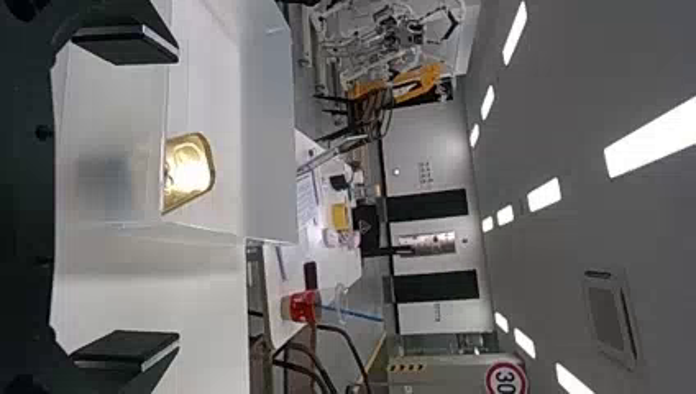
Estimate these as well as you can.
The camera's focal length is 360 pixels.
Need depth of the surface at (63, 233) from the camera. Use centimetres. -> 26.3 cm
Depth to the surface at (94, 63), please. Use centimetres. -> 25.8 cm
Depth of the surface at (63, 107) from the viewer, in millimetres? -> 257 mm
